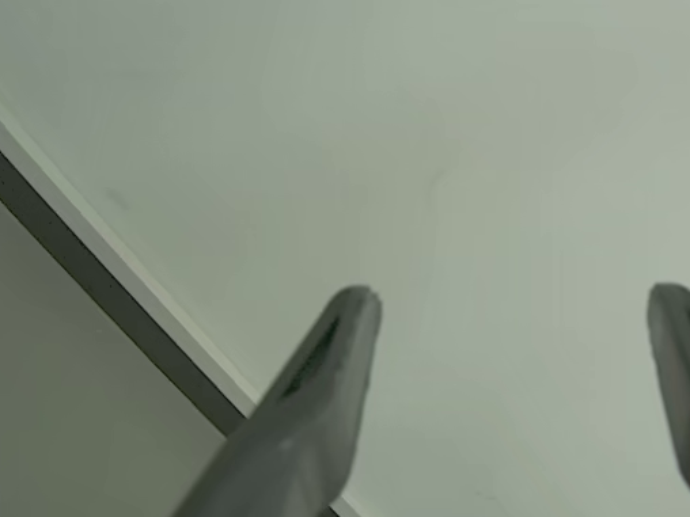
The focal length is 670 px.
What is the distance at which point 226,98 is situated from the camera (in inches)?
23.41

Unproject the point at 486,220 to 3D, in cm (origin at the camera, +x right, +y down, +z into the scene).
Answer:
(12.8, -3.5, 59.1)

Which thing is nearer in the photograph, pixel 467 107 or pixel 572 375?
pixel 467 107

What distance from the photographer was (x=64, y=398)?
65.9cm

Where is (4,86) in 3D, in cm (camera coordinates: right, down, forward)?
(-28.8, -15.0, 63.9)

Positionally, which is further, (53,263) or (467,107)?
(53,263)

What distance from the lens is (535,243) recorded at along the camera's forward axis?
590 mm

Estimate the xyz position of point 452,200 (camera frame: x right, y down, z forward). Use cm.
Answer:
(9.6, -5.3, 58.9)

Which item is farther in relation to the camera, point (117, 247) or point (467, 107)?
point (117, 247)

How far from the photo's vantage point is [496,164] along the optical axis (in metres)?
0.564

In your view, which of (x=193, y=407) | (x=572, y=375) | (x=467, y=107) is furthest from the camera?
(x=193, y=407)

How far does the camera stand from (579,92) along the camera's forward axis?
0.516 metres

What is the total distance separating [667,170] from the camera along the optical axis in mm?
527

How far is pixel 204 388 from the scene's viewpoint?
0.758 meters

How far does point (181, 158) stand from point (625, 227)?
15.86 inches

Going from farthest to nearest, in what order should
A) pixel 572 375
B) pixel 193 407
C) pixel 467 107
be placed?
pixel 193 407 → pixel 572 375 → pixel 467 107

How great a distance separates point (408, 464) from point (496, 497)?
11.1 cm

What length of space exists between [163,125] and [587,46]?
0.369 metres

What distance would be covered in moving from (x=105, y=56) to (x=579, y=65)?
0.394m

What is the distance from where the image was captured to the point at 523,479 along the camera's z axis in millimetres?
732

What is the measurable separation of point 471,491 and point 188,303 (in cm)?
37.7

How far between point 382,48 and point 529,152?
14.9 centimetres

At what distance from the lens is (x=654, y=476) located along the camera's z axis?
0.688 meters
